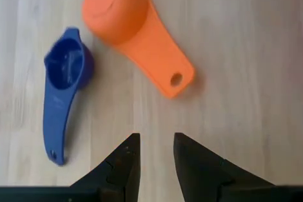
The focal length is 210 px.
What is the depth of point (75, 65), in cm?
20.5
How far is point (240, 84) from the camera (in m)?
0.14
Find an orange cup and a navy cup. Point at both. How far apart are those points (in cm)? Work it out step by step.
Orange cup: pixel (137, 35), depth ≈ 17.9 cm
Navy cup: pixel (62, 93), depth ≈ 19.3 cm
Gap in the image plane ≈ 8.4 cm
Depth gap = 19.3 - 17.9 = 1.4 cm
Distance = √(gap in the image plane² + depth gap²) = √(8.4² + 1.4²) = 8.5 cm
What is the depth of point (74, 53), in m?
0.20
